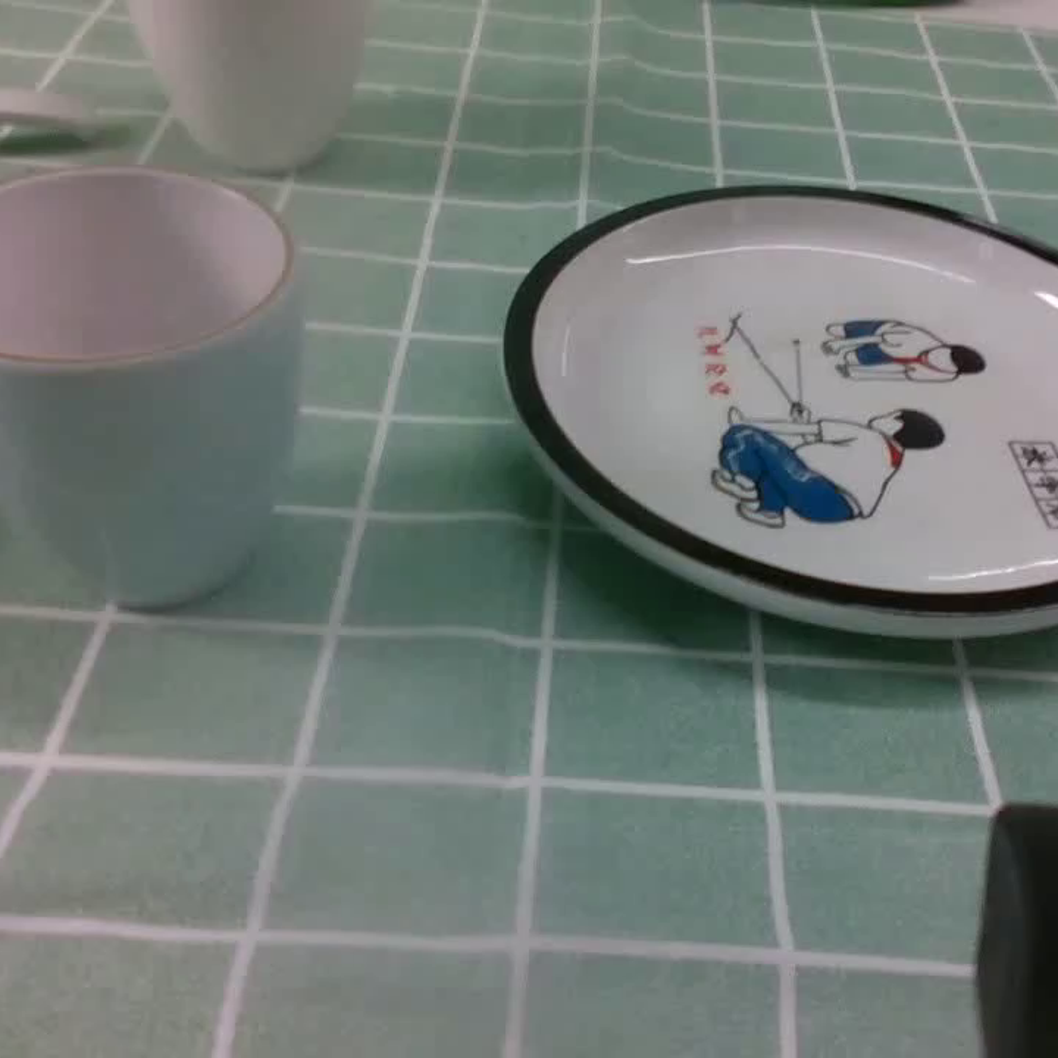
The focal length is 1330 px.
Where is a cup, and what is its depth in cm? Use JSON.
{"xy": [99, 310], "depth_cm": 29.7}
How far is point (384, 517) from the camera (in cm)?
32.8
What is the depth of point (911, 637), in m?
0.317
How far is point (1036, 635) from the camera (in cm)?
32.3
